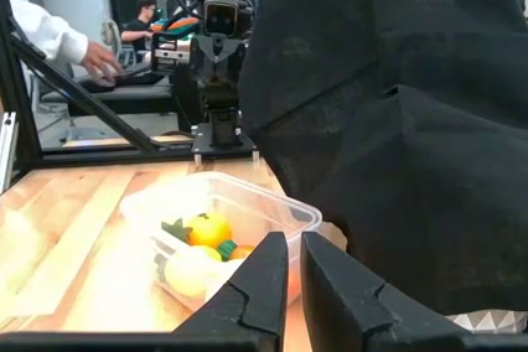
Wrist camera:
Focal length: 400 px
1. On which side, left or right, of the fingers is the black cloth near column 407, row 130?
right
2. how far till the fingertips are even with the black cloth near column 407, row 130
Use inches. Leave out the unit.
7.0
